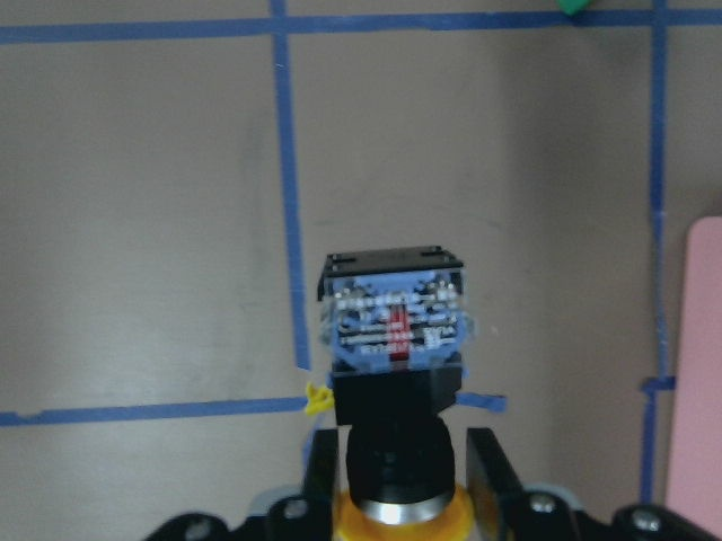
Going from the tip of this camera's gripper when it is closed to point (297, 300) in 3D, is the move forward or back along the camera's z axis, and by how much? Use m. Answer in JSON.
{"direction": "forward", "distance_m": 0.177}

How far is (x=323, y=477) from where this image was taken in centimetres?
12.8

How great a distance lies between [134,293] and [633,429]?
1.139 feet

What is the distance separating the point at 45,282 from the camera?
0.327 metres

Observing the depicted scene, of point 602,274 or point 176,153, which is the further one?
point 602,274

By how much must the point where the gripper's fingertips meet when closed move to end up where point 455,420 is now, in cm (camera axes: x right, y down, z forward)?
(5.1, 4.3, 19.5)

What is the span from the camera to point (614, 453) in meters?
0.365

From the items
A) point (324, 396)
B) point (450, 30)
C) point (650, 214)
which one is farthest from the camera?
point (650, 214)

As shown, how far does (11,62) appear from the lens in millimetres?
307

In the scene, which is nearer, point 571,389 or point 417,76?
point 417,76

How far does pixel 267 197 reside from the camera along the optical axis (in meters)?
0.326

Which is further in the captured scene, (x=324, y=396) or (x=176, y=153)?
(x=176, y=153)

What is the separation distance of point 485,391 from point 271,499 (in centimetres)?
16.1

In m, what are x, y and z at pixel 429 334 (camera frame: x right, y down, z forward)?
(0.016, 0.015, 0.124)

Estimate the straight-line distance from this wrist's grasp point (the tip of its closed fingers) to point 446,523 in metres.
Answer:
0.030

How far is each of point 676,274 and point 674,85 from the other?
12.1 cm

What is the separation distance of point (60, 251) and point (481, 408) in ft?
0.950

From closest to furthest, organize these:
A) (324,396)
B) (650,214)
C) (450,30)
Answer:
(324,396), (450,30), (650,214)

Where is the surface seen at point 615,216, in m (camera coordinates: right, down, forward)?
(0.164, -0.036, 0.339)

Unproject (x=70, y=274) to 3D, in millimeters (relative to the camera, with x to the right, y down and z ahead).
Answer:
(-183, 1, 327)

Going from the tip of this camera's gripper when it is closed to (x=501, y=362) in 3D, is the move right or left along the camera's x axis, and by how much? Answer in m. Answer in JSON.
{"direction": "right", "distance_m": 0.081}

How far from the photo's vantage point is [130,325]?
0.334 meters

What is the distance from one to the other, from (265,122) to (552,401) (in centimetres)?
26.3

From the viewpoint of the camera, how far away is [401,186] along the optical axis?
0.329 metres

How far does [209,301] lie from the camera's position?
33.4 centimetres

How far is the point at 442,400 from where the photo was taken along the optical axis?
5.03 inches

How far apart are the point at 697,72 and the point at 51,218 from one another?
412mm
